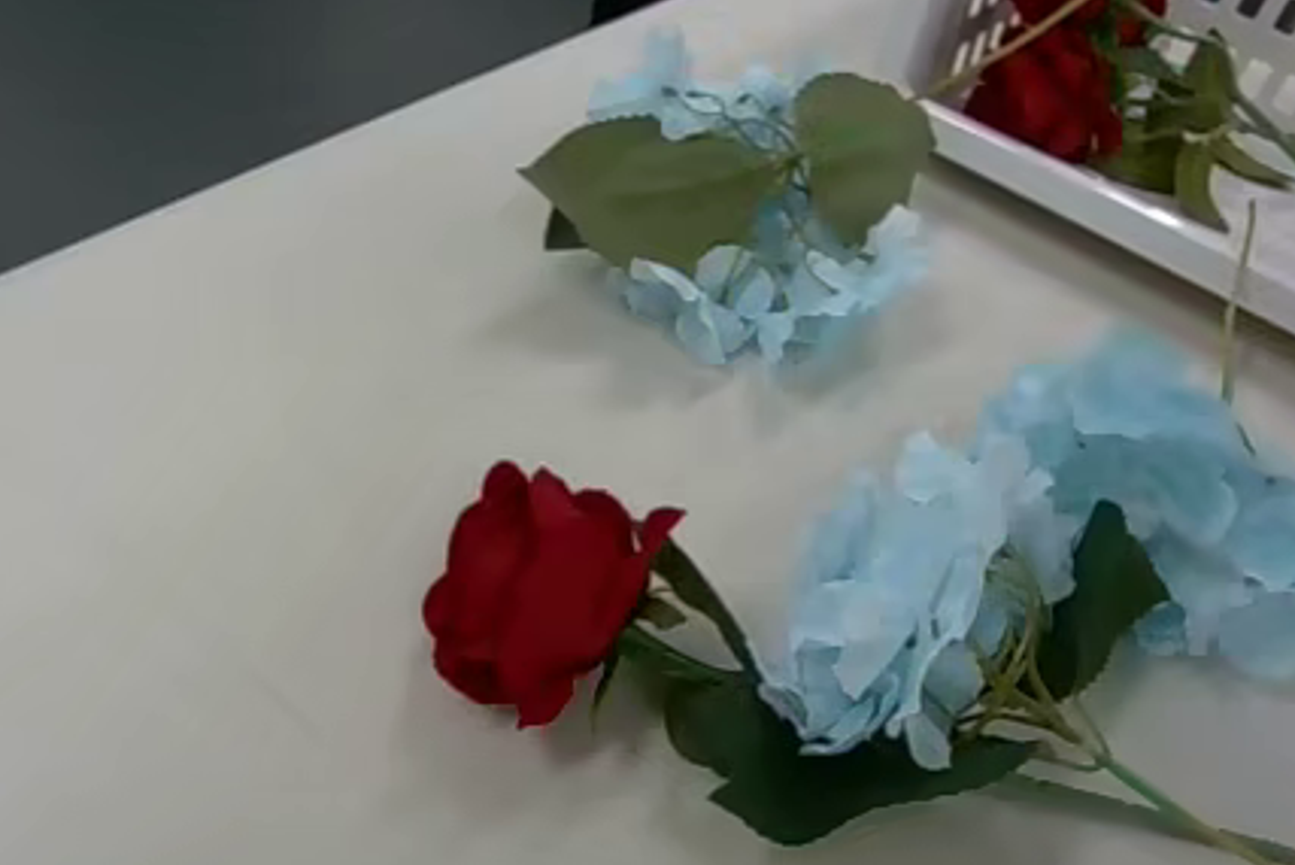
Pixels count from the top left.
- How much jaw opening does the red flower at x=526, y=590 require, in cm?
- About 6.2 centimetres across.
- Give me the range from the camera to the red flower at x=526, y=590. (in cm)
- About 36.6 centimetres from the camera.
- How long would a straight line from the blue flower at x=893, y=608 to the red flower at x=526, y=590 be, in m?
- I'd say 0.109 metres.
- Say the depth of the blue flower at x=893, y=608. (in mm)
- I'd estimate 341 millimetres.
